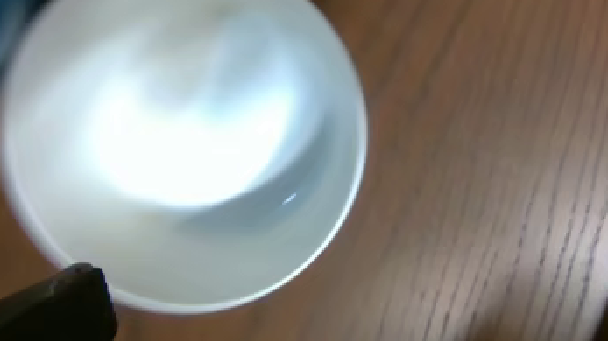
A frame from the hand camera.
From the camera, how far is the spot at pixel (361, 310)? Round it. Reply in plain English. Maybe 25 centimetres.
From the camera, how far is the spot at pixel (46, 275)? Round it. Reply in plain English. Maybe 26 centimetres.
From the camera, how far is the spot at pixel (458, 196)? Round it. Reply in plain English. Maybe 23 centimetres.
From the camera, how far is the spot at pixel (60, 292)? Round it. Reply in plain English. Maybe 9 centimetres.
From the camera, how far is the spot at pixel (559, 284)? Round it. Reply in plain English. Maybe 23 centimetres.
